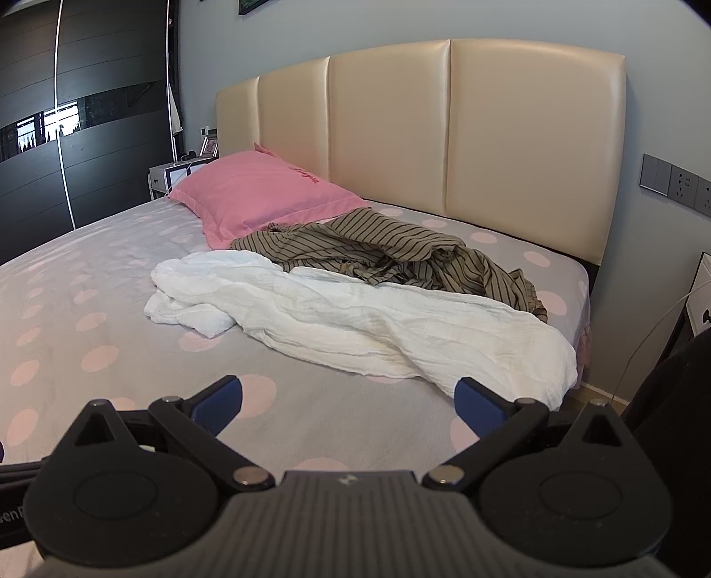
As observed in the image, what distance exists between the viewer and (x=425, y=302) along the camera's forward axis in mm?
515

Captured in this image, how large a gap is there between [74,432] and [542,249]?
3.169ft

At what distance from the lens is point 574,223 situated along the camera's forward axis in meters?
0.711

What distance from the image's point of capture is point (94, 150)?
1.664 meters

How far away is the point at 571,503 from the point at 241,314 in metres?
0.508

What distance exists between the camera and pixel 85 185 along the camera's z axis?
170.7 cm

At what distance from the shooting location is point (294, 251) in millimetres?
663

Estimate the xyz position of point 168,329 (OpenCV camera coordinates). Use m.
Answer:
(-0.301, 0.047, 0.507)

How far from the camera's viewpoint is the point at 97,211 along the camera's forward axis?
183.7cm

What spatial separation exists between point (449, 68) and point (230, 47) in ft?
4.566

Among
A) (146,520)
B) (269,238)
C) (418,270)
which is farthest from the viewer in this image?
(269,238)

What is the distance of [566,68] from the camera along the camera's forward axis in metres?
0.538

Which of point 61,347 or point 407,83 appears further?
point 407,83

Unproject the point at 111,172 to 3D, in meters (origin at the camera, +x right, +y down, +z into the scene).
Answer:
(-1.685, -0.925, 1.821)

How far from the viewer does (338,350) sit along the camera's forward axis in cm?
45.3

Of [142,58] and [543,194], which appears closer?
[543,194]

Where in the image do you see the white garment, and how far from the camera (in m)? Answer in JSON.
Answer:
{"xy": [378, 320], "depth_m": 0.456}

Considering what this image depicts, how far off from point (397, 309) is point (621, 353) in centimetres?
82.4
